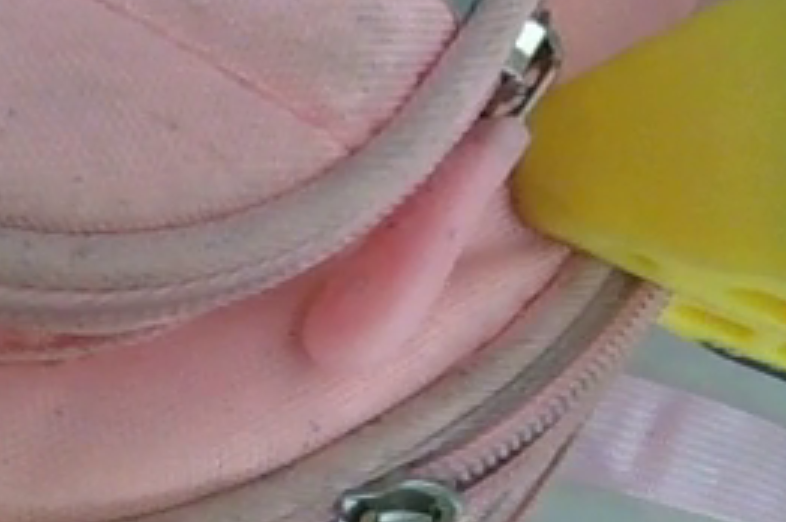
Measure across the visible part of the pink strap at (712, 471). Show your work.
Physical span ≈ 2.7 cm
Edges: (699, 515), (731, 409)
Span in the image = √((731 - 699)² + (515 - 409)²) = 111 px
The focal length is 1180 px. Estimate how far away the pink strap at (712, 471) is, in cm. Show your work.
Distance = focal length · physical span / span in the image = 1180 · 2.7 / 111 = 28.7 cm
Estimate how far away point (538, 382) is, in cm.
14.3
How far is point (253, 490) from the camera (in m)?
0.128
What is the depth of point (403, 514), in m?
0.132
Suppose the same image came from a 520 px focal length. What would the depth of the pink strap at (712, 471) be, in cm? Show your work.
Distance = focal length · physical span / span in the image = 520 · 2.7 / 111 = 12.6 cm
